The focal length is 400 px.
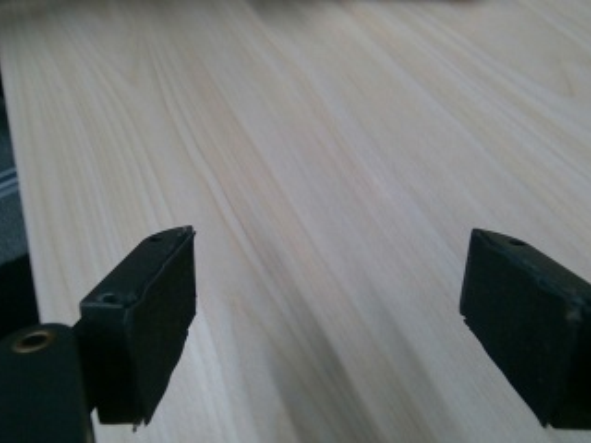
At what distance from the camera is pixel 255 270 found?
0.152 meters

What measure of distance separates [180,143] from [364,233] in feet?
0.321

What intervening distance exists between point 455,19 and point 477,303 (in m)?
0.175

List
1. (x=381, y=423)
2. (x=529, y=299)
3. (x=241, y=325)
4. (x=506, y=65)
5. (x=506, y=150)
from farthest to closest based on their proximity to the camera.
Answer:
(x=506, y=65)
(x=506, y=150)
(x=241, y=325)
(x=381, y=423)
(x=529, y=299)

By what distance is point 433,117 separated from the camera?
0.178m

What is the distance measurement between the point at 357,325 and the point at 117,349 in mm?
89

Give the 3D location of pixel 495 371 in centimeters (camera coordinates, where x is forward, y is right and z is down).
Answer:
(12.5, 6.2, 4.7)

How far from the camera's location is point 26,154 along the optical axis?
0.198 meters

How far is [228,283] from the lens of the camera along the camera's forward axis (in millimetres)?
151

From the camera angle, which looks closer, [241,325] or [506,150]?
[241,325]

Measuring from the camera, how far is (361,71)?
198mm

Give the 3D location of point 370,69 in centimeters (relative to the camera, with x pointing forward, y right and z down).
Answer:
(19.8, 3.7, -7.5)

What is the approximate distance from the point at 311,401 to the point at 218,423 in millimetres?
30

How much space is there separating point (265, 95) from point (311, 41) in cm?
4.4

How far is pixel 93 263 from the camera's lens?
162mm

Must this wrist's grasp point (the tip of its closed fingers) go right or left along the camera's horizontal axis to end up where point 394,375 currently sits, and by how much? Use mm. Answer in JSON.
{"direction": "right", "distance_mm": 24}

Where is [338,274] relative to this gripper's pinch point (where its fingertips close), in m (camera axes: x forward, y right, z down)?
(0.035, 0.009, 0.013)

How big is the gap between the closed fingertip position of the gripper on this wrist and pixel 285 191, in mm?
60

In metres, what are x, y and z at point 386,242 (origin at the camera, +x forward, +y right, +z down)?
(0.151, 0.034, 0.008)

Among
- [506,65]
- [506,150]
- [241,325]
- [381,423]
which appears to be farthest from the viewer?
[506,65]

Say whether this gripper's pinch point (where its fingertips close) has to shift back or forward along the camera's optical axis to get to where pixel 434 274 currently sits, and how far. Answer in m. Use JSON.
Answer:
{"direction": "forward", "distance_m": 0.030}

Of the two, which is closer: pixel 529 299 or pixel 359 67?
pixel 529 299

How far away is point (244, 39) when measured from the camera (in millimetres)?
222

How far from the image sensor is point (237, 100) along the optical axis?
19.9 centimetres

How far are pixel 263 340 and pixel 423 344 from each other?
54mm

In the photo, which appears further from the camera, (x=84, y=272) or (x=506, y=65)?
(x=506, y=65)

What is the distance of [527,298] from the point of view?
7.5 cm
